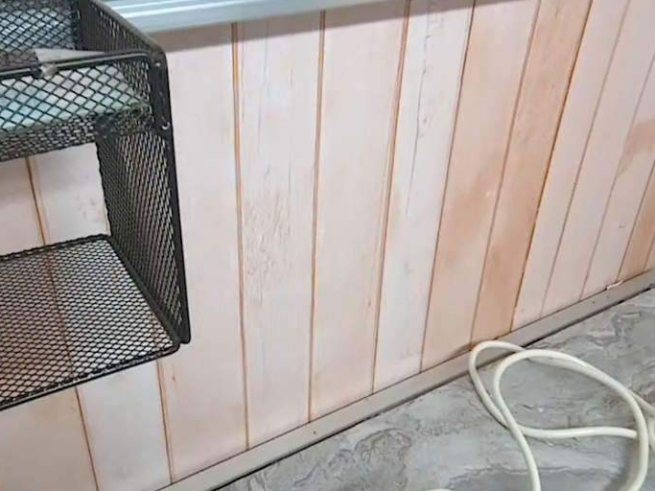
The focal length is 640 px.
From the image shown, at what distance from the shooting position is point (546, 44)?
0.591 metres

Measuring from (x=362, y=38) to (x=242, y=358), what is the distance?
0.257 m

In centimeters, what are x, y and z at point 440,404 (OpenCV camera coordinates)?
(10.8, 14.8, 63.3)

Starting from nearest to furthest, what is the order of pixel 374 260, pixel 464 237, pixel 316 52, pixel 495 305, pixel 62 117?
pixel 62 117 < pixel 316 52 < pixel 374 260 < pixel 464 237 < pixel 495 305

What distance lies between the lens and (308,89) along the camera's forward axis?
473 millimetres

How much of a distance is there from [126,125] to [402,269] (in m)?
0.400

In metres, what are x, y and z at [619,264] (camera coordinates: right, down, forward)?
(0.360, 0.026, 0.836)

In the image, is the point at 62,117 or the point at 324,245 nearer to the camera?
the point at 62,117

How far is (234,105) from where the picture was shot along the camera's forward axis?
44.3cm

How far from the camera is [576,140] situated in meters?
0.677

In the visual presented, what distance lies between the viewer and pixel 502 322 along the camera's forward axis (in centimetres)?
74.7

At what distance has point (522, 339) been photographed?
73.9 centimetres

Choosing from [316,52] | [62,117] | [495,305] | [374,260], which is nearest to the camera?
[62,117]

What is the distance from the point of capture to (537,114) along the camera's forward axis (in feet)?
2.056

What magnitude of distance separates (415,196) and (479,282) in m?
0.154

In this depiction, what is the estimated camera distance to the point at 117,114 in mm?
242

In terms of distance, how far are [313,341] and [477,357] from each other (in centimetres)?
21.2

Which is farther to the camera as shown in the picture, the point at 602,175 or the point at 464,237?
the point at 602,175

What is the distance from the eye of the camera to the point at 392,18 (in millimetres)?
489

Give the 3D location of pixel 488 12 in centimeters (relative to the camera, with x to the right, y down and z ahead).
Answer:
(12.5, -17.0, 53.9)

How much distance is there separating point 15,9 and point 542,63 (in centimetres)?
45.2

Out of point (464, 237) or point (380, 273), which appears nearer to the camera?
point (380, 273)

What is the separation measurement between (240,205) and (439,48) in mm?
197
